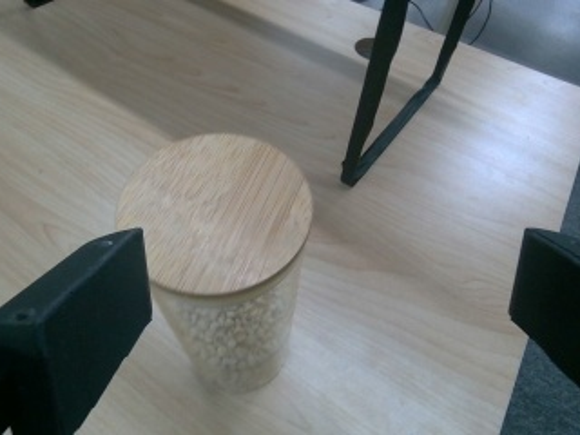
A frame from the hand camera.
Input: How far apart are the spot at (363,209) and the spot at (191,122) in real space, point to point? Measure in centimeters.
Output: Roughly 21.1 centimetres.
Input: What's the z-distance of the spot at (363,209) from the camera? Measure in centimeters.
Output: Roughly 36.2 centimetres.
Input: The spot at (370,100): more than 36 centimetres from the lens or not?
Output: No.
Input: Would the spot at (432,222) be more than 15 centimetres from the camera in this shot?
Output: Yes.
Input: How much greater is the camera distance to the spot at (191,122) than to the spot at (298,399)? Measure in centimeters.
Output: Roughly 16.1 centimetres.
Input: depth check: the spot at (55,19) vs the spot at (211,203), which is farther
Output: The spot at (55,19).
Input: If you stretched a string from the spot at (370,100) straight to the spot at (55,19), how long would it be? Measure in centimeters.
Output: Roughly 50.8 centimetres.
